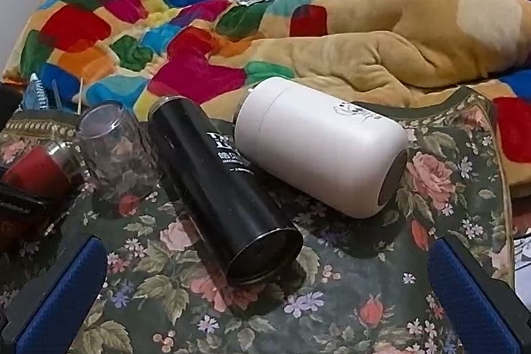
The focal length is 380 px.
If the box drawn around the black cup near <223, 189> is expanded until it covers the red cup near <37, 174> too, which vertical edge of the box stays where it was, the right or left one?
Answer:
right
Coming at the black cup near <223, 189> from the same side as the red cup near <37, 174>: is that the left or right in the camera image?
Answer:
left
